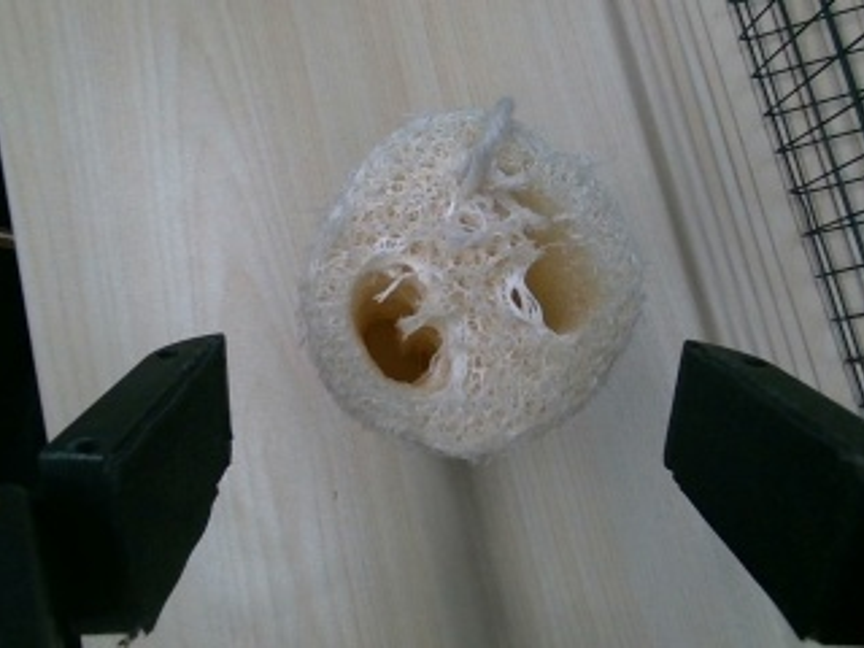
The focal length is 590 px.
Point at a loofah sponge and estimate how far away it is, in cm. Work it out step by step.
Position in the image: (473, 284)
Edge pixels: (366, 422), (570, 157)
Apparent span = √((570 - 366)² + (422 - 157)²) = 334 px
True span ≈ 6.1 cm
Distance from the camera = focal length · true span / apparent span = 590 · 6.1 / 334 = 10.8 cm
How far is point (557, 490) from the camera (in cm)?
17.6
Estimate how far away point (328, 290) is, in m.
0.105
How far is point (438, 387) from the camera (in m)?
0.105
